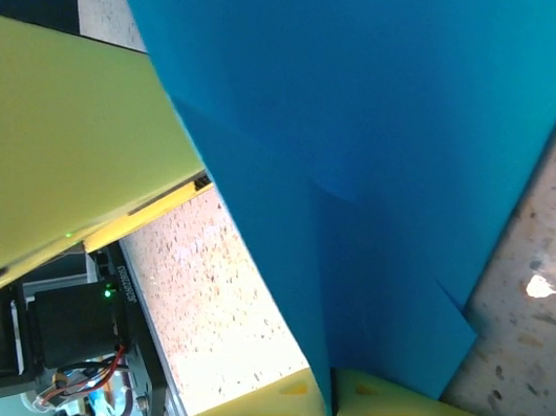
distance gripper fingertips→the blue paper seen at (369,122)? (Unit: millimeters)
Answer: 59 mm.
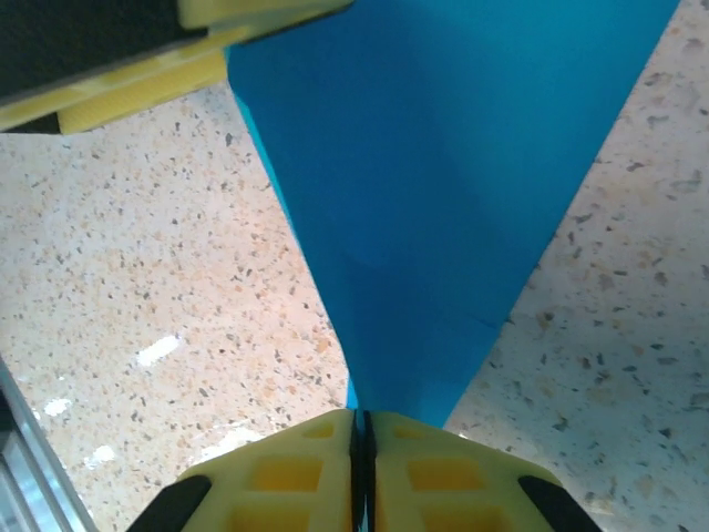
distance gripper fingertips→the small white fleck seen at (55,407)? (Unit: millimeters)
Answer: 204 mm.
